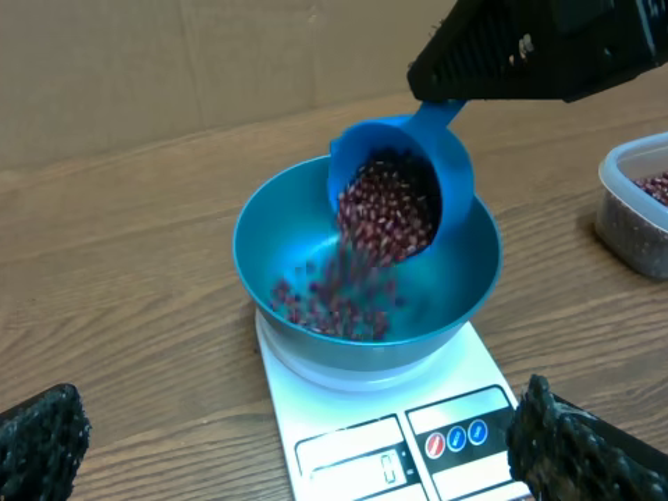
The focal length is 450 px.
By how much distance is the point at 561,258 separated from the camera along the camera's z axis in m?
0.413

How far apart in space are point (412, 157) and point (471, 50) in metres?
0.070

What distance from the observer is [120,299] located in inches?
15.09

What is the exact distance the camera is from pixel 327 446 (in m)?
0.278

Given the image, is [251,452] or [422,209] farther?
[251,452]

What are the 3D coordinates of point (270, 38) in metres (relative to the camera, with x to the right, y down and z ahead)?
(-0.075, -0.250, 0.528)

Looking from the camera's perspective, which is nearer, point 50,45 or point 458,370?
point 458,370

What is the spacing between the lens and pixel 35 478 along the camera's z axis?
0.078 m

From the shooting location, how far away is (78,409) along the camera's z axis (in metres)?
0.092

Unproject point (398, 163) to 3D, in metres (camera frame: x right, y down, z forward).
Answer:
(0.037, -0.050, 0.265)

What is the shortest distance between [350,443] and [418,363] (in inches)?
2.55

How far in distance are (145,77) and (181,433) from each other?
1.318ft

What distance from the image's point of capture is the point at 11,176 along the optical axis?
510 mm

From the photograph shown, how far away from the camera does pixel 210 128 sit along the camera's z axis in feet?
1.879

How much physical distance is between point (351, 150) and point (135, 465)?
0.247 m

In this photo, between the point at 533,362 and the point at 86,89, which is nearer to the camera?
the point at 533,362

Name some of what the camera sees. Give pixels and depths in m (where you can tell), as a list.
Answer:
- clear tub [640, 242]
- bowl [285, 230]: 0.349 m
- white scale [390, 446]: 0.280 m
- scoop [458, 167]: 0.255 m

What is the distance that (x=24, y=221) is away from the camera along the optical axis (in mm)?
453
